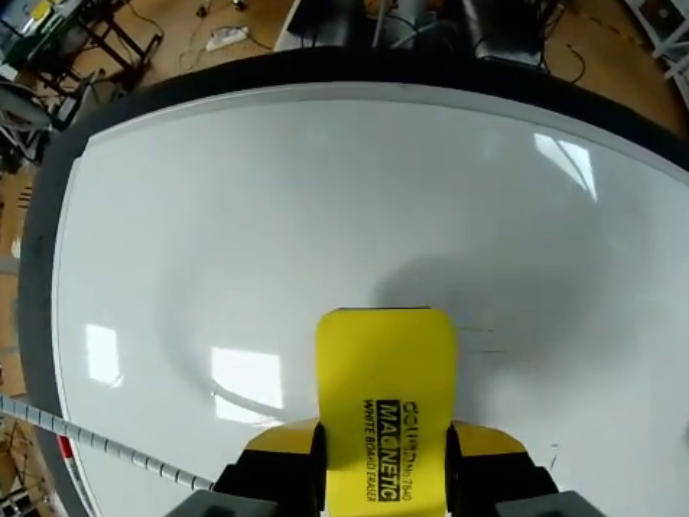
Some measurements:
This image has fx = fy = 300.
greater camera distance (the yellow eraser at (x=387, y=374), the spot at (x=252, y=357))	the spot at (x=252, y=357)
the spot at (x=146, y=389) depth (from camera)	174 millimetres
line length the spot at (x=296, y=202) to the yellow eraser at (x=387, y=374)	112 millimetres
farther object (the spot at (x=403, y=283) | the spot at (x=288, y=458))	the spot at (x=403, y=283)
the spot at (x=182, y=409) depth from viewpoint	168 millimetres
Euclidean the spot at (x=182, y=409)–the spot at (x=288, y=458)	139 millimetres
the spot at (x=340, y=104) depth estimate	178 millimetres
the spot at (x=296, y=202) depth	173 millimetres
